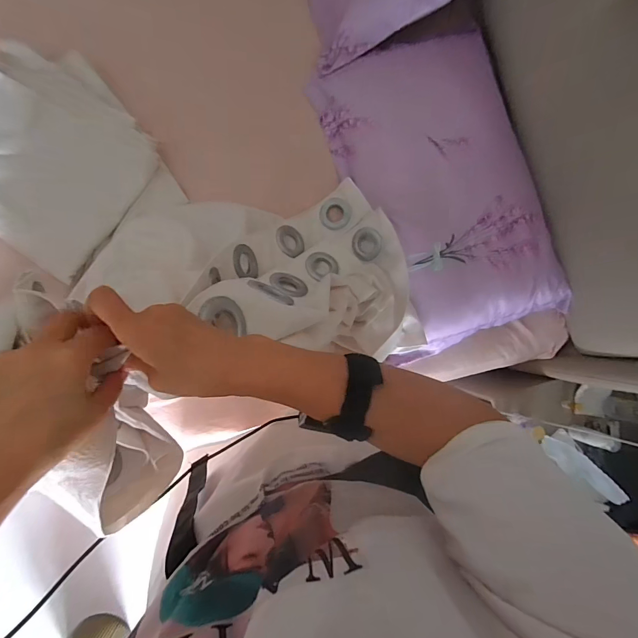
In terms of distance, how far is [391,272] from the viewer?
766mm

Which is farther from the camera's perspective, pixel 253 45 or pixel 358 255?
pixel 253 45

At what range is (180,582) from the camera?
0.858 ft

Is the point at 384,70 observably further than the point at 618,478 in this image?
No

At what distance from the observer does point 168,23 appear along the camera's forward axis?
3.285ft

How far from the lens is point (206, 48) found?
1071 mm

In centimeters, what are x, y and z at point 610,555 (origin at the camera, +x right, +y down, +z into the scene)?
(15.6, 12.7, 19.4)

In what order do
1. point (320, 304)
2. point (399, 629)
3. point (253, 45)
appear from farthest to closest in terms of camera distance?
point (253, 45) → point (320, 304) → point (399, 629)

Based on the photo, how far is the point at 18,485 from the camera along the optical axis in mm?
225

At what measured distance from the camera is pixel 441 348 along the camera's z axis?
2.770ft

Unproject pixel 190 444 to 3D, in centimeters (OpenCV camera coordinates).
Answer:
(-28.6, 27.8, 80.4)

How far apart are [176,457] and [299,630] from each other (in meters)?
0.307

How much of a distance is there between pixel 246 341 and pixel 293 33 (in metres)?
1.189

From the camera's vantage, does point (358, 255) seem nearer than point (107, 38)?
Yes

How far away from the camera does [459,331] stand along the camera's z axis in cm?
81.2

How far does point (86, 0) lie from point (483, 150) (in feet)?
3.478

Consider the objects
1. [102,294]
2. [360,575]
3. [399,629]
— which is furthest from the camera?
[102,294]

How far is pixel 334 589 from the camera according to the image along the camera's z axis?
210 millimetres

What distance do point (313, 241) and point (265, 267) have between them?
0.151 metres

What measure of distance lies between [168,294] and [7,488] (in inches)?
13.65

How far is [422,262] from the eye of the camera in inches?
30.76

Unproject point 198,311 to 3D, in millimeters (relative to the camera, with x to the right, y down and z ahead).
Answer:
(-128, -8, 383)

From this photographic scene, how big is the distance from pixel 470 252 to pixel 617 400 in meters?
0.533
